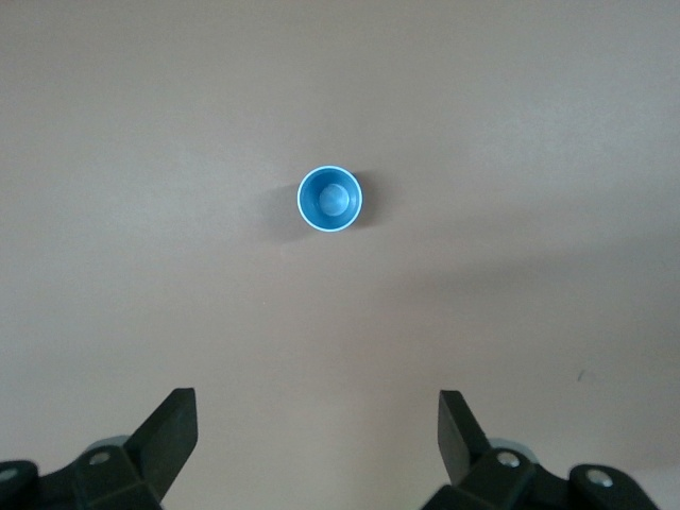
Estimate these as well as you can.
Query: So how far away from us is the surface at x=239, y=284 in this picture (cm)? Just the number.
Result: 61.6
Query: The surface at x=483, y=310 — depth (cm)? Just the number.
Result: 61.9
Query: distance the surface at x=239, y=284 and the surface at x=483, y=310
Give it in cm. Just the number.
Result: 36.9
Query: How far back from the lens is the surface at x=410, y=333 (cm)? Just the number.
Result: 62.5
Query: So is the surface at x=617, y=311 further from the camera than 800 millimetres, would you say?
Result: no
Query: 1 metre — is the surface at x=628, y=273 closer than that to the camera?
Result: yes
